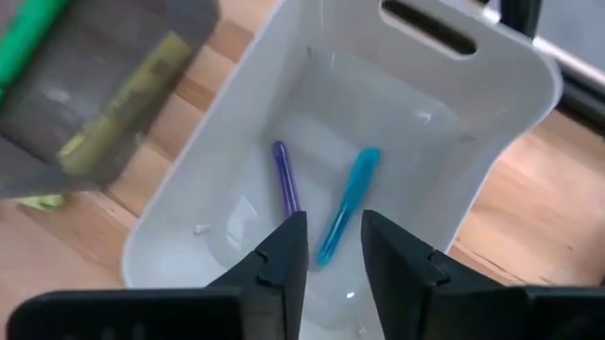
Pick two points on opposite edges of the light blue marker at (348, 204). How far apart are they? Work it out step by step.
True size ≈ 8.9 cm
Edge pixels: (322, 266), (373, 147)
Apparent size = √((373 − 322)² + (266 − 147)²) = 129 px
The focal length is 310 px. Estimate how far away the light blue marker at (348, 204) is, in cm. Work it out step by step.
Distance = focal length × true size ÷ apparent size = 310 × 8.9 ÷ 129 = 21.4 cm
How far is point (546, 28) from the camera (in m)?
0.223
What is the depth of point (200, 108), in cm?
22.6
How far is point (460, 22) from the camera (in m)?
0.155
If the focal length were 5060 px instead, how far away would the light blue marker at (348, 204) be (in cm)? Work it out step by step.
Distance = focal length × true size ÷ apparent size = 5060 × 8.9 ÷ 129 = 349.1 cm
